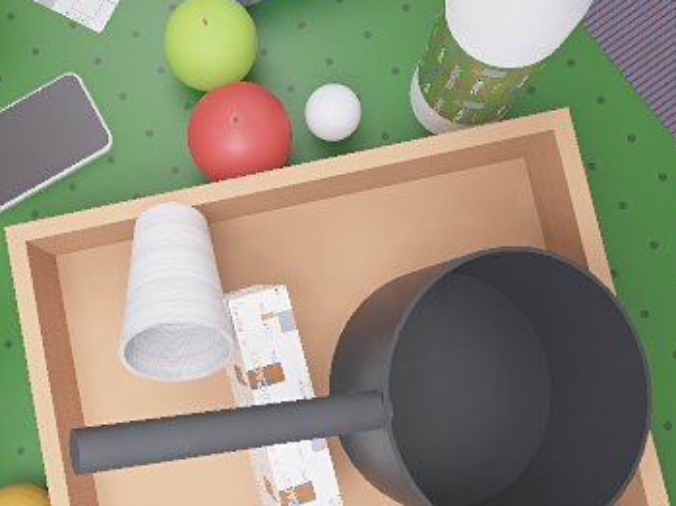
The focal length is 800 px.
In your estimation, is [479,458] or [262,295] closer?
[262,295]

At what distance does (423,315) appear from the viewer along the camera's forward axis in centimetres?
55.0

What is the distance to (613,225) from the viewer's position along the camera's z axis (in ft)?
2.106

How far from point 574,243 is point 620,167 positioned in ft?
0.354

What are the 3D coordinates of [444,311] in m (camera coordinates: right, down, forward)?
(0.071, 0.040, 0.556)

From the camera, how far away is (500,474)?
555mm

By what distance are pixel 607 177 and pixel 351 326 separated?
0.256 meters

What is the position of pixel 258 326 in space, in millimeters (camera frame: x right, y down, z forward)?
(-50, 47, 499)

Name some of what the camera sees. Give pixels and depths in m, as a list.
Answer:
- pot (467, 392): 0.554 m

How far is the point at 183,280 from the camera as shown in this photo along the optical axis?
495 mm

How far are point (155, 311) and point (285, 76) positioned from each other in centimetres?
25.5

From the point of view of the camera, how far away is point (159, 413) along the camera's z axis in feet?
1.963

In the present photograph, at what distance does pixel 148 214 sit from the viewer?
541 mm

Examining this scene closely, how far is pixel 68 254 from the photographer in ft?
2.011

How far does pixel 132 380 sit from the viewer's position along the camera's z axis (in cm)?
60.1

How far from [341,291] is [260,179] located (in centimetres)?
11.8

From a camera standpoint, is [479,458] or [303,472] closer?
[303,472]
